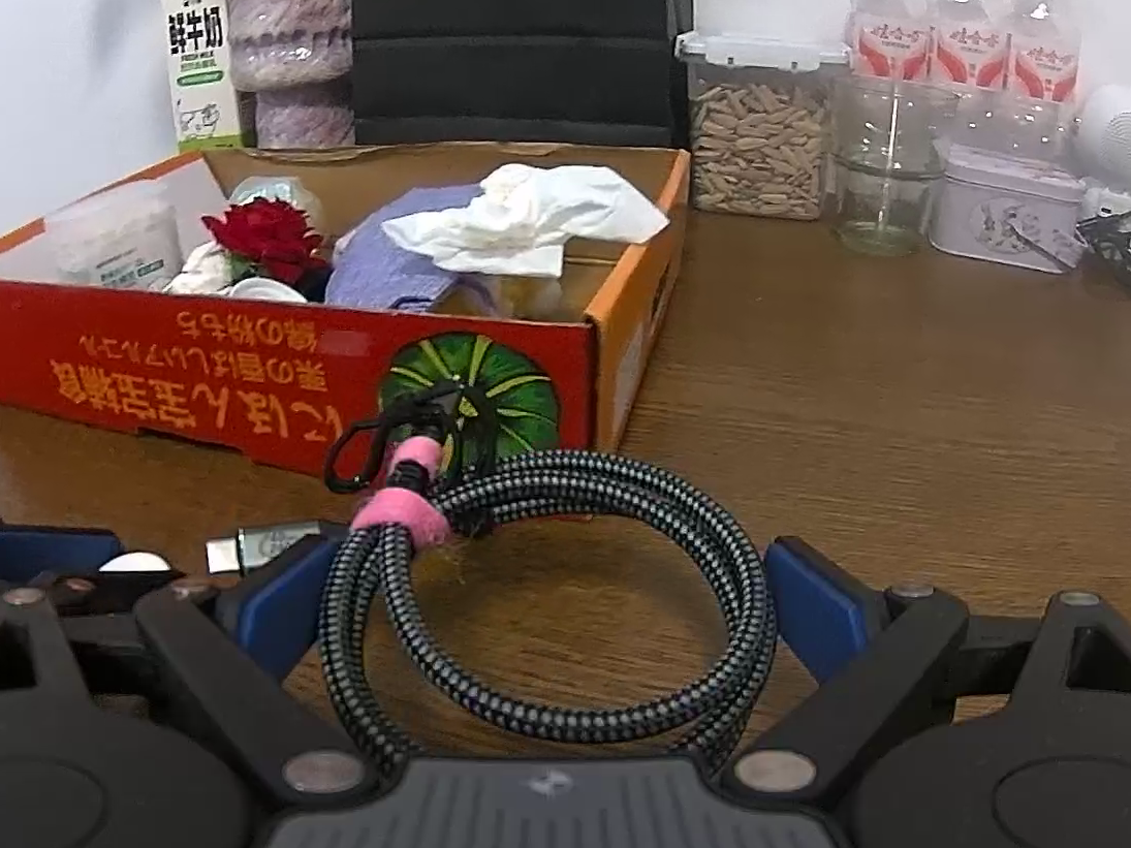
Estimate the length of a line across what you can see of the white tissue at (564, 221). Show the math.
Real size ≈ 9.8 cm
Endpoints: (399, 217), (666, 224)
Apparent size = √((666 - 399)² + (224 - 217)²) = 267 px
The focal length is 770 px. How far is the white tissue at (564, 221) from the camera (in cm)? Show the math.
Depth = focal length · real size / apparent size = 770 · 9.8 / 267 = 28.3 cm
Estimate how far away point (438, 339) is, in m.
0.220
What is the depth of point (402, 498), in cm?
14.6
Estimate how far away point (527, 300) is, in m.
0.274
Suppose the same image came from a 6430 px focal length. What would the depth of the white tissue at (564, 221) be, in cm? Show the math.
Depth = focal length · real size / apparent size = 6430 · 9.8 / 267 = 236.0 cm
